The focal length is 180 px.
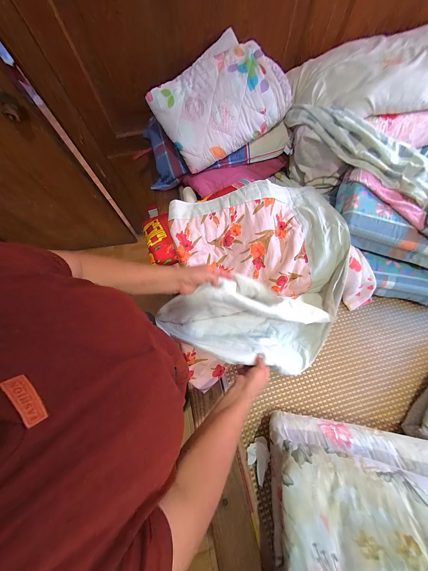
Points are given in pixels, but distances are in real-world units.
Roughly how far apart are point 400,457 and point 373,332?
0.339 m

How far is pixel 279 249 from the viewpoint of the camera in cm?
58.9

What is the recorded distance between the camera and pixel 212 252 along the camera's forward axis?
62.6 cm

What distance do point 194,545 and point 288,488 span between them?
23.4 cm

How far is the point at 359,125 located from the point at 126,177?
1.060 metres

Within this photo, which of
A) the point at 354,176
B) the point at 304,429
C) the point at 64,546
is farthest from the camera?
the point at 354,176

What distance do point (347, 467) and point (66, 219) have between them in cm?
164.4

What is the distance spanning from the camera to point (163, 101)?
2.088 feet

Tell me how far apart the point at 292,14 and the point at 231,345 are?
1355 millimetres

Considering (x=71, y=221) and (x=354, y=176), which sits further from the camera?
(x=71, y=221)

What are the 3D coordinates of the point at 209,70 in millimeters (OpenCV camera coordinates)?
(-15, -745, 623)

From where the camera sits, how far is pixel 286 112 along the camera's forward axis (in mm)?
707

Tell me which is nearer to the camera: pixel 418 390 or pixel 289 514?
pixel 289 514

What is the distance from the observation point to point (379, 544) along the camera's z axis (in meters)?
0.281

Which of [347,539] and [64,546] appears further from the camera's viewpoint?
[347,539]

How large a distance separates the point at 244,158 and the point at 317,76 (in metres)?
0.348

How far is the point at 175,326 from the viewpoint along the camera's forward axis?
55.5 centimetres

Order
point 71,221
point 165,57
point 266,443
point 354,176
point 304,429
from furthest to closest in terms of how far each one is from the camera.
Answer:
1. point 71,221
2. point 165,57
3. point 354,176
4. point 266,443
5. point 304,429

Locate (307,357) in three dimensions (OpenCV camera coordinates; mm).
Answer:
(302, 232, 582)

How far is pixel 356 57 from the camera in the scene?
0.619 metres

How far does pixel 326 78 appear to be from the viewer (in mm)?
636

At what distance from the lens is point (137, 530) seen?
162 mm

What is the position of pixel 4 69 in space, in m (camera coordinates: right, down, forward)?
(-0.701, -0.721, 0.602)
